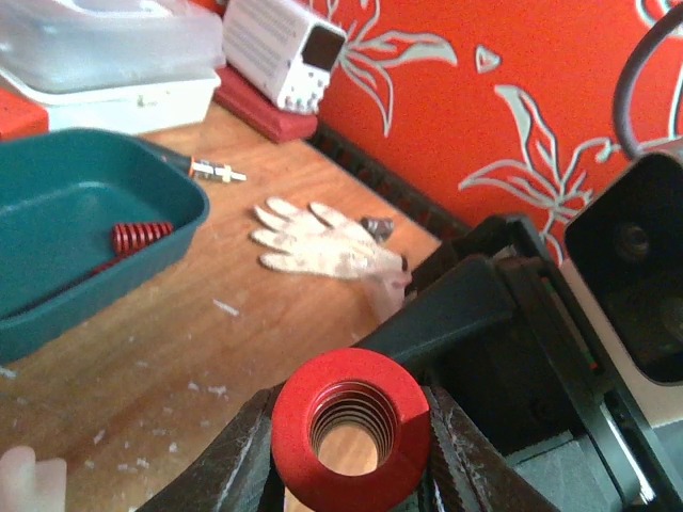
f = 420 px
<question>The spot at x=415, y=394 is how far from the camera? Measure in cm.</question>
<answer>8.2 cm</answer>
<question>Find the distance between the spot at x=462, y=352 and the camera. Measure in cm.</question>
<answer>13.8 cm</answer>
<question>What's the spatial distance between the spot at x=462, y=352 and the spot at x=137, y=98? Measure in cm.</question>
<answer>51.4 cm</answer>
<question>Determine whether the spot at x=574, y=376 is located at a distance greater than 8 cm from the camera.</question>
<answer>yes</answer>
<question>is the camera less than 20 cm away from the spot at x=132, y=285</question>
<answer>no</answer>
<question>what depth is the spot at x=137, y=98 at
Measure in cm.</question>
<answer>49.5 cm</answer>
